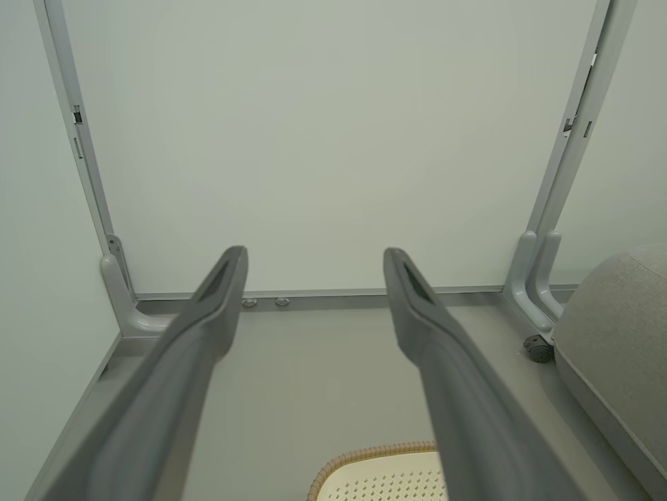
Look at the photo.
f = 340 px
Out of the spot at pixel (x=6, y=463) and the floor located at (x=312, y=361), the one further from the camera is the floor located at (x=312, y=361).
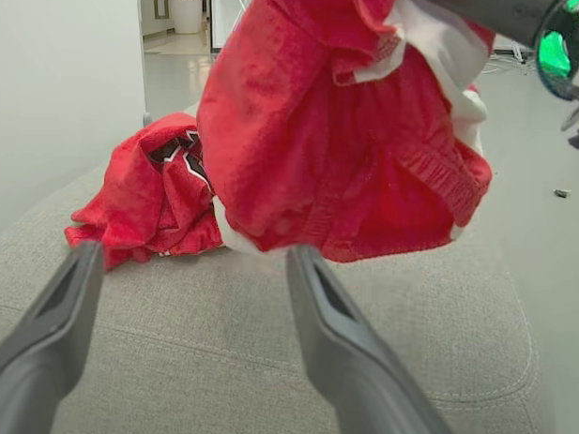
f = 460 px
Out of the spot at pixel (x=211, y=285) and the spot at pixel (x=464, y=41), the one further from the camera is the spot at pixel (x=211, y=285).
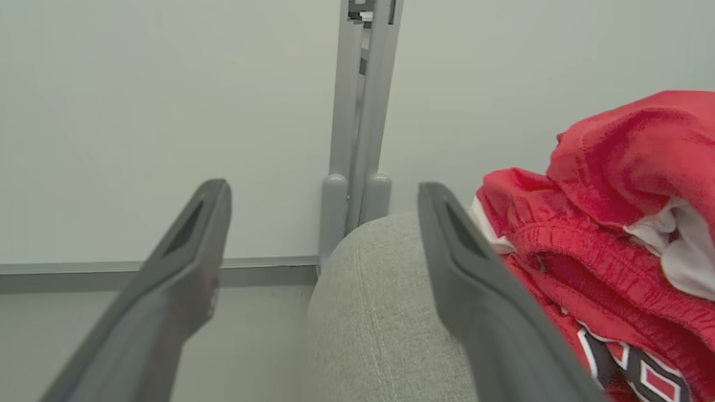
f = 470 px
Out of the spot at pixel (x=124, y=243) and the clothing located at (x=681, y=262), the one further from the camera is the spot at pixel (x=124, y=243).
